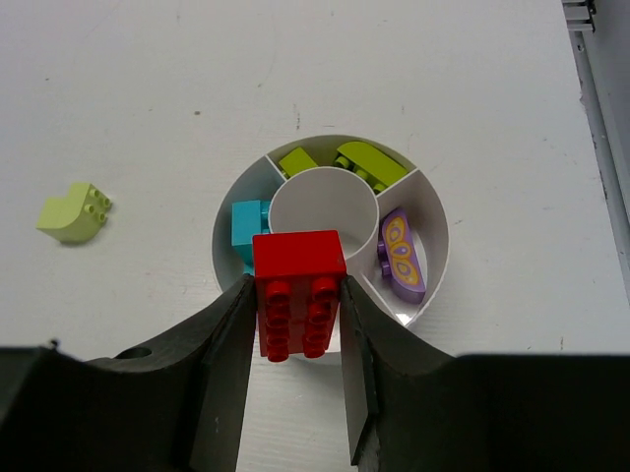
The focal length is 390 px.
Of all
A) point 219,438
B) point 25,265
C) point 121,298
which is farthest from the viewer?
point 25,265

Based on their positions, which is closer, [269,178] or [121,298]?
[269,178]

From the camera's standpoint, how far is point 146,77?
0.443m

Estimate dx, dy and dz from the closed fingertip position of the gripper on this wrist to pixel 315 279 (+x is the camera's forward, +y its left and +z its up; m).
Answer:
(-0.016, -0.006, 0.003)

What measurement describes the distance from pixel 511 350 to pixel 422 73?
28.6 centimetres

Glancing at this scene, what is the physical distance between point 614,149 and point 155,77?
488 millimetres

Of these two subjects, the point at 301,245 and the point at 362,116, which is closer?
the point at 301,245

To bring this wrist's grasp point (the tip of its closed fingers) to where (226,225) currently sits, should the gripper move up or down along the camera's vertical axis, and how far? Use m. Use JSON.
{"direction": "up", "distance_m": 0.027}

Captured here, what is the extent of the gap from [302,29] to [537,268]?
0.359m

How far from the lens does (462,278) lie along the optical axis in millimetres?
313

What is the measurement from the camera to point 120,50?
1.526ft

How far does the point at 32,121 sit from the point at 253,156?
27.1 cm

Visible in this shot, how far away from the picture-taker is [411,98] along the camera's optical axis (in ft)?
1.283

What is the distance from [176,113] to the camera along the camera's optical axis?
0.416m

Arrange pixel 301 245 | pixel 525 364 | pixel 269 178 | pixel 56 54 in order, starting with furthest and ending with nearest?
1. pixel 56 54
2. pixel 269 178
3. pixel 301 245
4. pixel 525 364

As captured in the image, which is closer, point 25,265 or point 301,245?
point 301,245

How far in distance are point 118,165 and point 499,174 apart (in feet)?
1.228

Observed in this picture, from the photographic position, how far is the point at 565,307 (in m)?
0.296

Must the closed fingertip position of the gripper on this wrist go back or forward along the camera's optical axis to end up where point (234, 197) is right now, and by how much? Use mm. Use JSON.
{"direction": "forward", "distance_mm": 113}

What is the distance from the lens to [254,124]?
39.9cm

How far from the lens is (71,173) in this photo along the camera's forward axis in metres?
0.399

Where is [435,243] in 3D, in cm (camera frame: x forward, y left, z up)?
(26.0, -8.1, -0.1)

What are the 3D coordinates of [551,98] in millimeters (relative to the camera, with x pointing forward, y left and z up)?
(374, -232, 140)

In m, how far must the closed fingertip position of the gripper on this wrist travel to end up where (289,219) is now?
0.089

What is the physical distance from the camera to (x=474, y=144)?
363mm

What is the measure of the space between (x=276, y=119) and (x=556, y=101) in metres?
0.278

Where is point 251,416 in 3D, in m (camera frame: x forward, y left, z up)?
(0.289, 0.048, -0.132)
